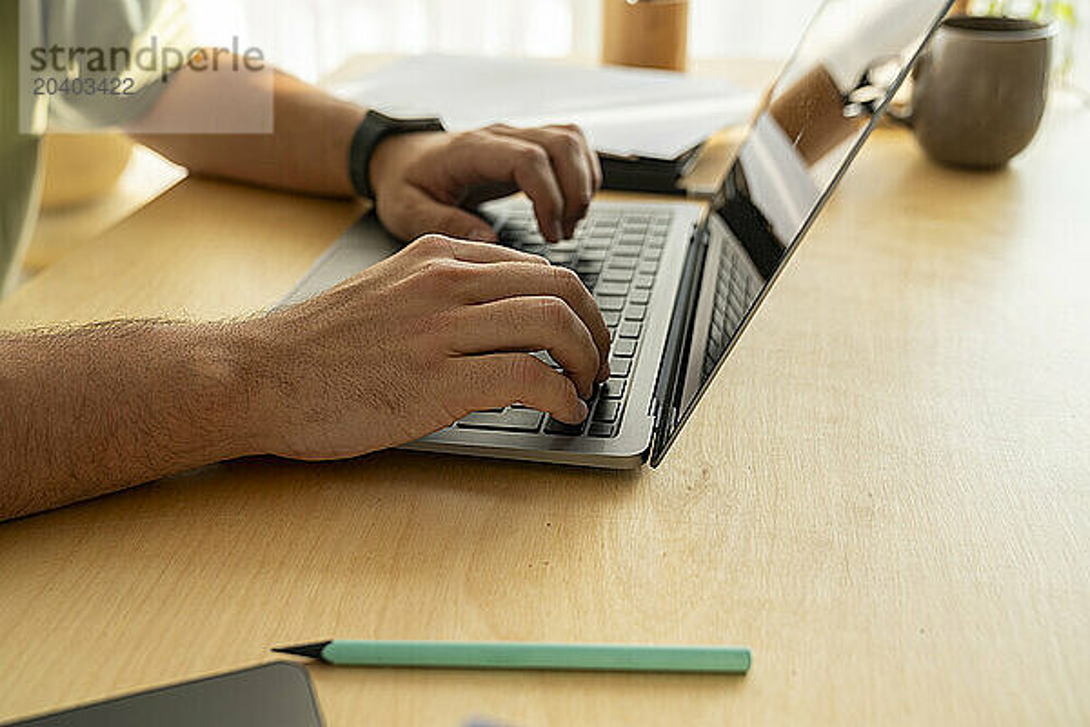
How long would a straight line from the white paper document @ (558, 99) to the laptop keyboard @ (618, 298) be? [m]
0.328 metres
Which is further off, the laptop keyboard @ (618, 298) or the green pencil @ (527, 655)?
the laptop keyboard
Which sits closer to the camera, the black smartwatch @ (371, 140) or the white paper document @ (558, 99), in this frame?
the black smartwatch
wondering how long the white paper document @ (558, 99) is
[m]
0.277 metres
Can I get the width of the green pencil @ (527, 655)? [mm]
8 millimetres
